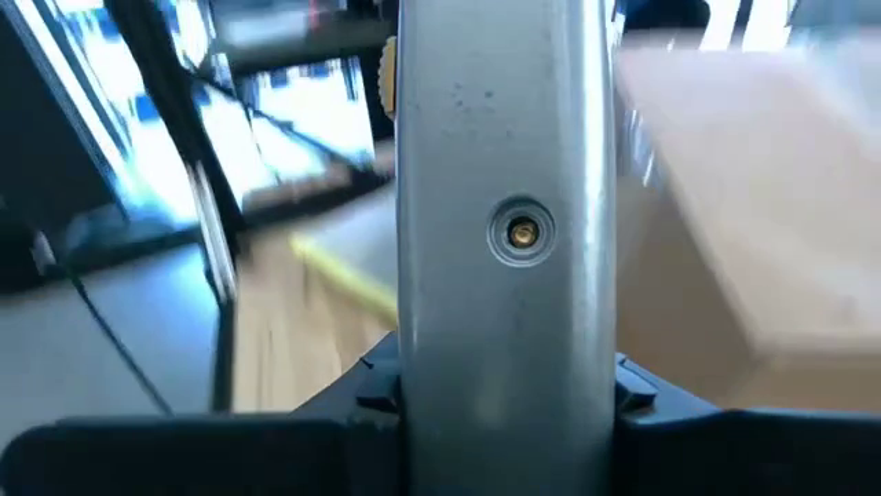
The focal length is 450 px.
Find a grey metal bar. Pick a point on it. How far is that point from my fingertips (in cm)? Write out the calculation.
Where the fingertips would meet: pixel (482, 324), depth ~ 10.9 cm
Grey metal bar: pixel (503, 207), depth ~ 6.0 cm
Ahead = object depth - fingertip depth = 6.0 - 10.9 = -4.9 cm
Right of the fingertips ~ -0.2 cm
Down from the fingertips ~ -2.4 cm
Straight-line distance = sqrt(ahead**2 + right**2 + down**2) = sqrt((-4.9)**2 + (-0.2)**2 + (-2.4)**2) = 5.5 cm
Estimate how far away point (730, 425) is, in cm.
4.0
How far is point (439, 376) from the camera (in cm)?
6.1
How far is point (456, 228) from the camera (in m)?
0.061
